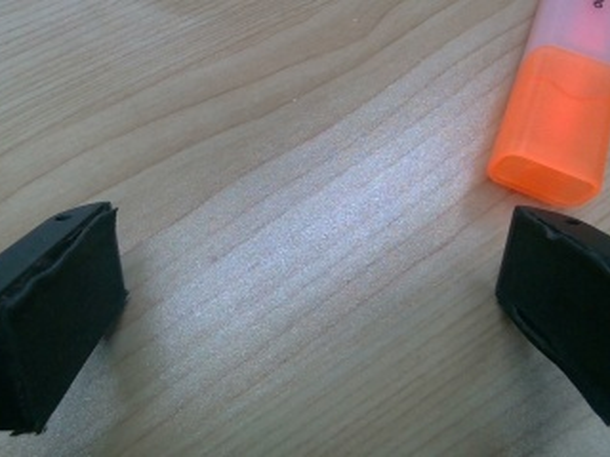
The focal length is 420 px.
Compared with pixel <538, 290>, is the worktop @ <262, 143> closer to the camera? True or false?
false
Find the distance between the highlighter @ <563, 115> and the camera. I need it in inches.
The highlighter @ <563, 115> sits about 4.2 in away.
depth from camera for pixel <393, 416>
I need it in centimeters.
Somewhere near 8.9 cm.
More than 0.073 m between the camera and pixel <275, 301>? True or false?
true
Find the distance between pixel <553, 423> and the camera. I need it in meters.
Its depth is about 0.091 m.
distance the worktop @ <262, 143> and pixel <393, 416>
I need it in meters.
Just about 0.075 m.
